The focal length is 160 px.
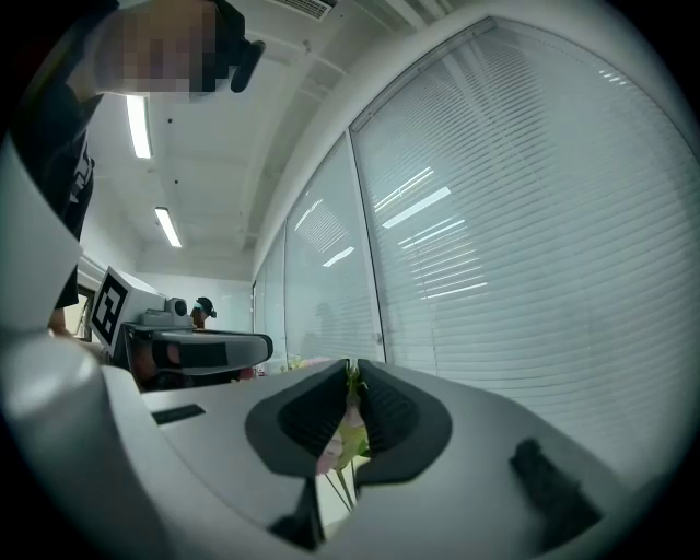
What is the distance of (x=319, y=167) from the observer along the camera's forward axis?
113.5cm

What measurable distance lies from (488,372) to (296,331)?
1.14 m

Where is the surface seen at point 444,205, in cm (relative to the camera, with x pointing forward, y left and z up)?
(41.9, -26.8, 21.4)

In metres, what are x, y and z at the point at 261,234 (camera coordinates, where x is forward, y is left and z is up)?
(3.054, 1.822, 0.897)

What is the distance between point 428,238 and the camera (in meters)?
0.46

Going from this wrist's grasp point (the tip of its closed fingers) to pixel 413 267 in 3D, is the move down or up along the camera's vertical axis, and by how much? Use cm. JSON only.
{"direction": "up", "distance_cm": 8.8}

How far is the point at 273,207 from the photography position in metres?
2.34

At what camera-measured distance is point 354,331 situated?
655 mm

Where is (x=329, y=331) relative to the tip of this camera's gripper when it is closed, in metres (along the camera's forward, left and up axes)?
(0.697, 0.104, -0.214)

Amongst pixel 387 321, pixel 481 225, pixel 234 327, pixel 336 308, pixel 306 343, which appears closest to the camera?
pixel 481 225

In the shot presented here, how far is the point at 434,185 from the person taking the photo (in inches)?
17.45

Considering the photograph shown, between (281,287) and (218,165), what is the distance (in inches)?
89.02

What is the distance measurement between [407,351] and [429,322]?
122 mm

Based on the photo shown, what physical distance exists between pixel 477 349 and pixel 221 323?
4.42 meters

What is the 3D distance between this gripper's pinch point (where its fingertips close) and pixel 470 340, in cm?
39.3

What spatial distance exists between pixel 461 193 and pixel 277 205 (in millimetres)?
2409

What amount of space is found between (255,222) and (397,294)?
12.421 feet

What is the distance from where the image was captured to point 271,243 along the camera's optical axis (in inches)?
83.79

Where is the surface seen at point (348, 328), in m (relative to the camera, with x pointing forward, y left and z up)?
(0.692, 0.015, -0.215)

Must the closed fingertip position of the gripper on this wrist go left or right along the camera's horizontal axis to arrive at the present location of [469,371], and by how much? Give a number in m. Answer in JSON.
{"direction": "right", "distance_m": 0.301}

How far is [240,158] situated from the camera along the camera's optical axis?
6.018ft

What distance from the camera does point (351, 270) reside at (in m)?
0.71

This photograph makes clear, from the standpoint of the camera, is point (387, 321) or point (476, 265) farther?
point (387, 321)

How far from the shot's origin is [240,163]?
191.1cm

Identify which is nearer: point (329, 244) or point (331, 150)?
point (329, 244)

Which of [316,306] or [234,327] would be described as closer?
[316,306]

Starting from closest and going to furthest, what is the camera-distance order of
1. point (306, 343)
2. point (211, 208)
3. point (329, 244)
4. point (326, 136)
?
1. point (329, 244)
2. point (306, 343)
3. point (326, 136)
4. point (211, 208)
